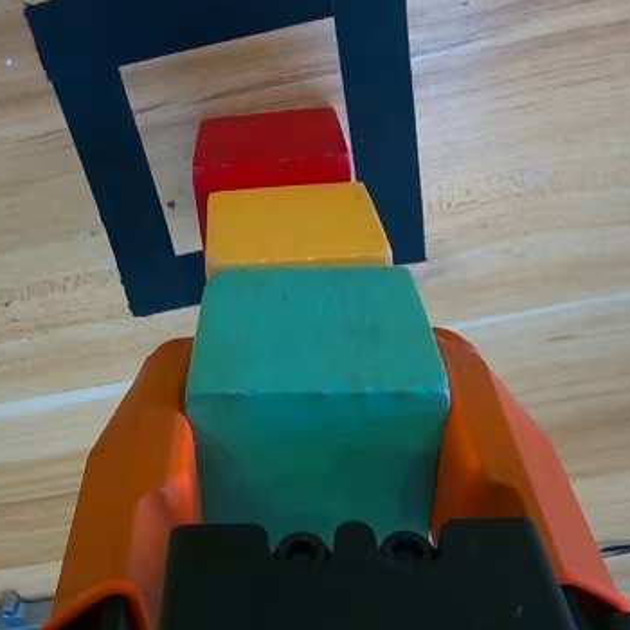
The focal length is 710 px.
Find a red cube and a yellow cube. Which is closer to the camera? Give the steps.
Red cube: at (283, 148), depth ≈ 18.3 cm
Yellow cube: at (314, 224), depth ≈ 15.8 cm
Depths: 15.8 < 18.3
Answer: yellow cube
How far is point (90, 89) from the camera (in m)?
0.204
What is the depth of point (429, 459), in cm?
11.6
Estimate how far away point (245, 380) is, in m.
0.112
